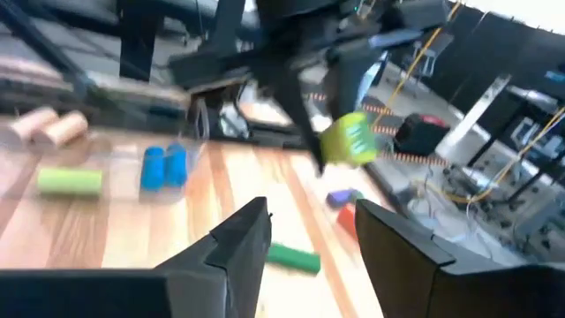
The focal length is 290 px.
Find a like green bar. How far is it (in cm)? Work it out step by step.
Pixel: (68, 180)
Edges: (69, 193), (70, 168)
Size in the image = √((70 − 69)² + (193 − 168)²) = 25 px
Real size ≈ 2.9 cm
Depth = focal length × real size / size in the image = 290 × 2.9 / 25 = 33.6 cm
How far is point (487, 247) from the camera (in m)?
2.221
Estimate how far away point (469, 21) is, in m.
3.890
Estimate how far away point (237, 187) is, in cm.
46.1
